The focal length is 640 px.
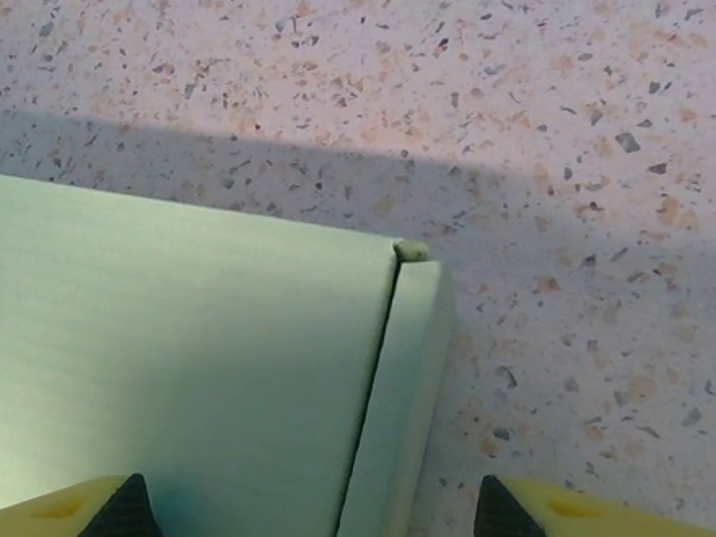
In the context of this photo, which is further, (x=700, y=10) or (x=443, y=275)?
(x=700, y=10)

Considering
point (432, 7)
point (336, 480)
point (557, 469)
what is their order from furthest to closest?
1. point (432, 7)
2. point (557, 469)
3. point (336, 480)

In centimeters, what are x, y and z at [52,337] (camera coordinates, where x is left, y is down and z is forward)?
(5.1, 1.2, 10.3)

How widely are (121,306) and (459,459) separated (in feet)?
0.223

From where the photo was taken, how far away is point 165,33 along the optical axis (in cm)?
16.3

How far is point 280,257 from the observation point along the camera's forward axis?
0.097 m

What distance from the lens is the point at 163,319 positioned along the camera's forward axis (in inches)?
3.89

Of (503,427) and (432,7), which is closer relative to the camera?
(503,427)

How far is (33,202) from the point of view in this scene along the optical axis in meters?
0.111

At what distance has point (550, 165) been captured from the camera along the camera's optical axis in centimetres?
13.2

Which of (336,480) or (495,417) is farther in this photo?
(495,417)

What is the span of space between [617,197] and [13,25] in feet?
0.552

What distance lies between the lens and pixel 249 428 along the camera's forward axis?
91 mm

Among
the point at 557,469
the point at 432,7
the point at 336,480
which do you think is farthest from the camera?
the point at 432,7

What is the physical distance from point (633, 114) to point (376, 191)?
53mm

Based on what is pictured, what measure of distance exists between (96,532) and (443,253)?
0.278ft

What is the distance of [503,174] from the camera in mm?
133

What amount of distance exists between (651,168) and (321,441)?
85 millimetres

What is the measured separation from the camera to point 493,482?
8.8 centimetres

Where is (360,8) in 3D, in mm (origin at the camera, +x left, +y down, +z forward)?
(0, -61, 151)

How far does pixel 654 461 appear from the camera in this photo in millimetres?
114

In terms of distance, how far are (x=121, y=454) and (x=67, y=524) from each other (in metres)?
0.025

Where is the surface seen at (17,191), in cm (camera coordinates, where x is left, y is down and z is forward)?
(6.3, -1.4, 11.2)
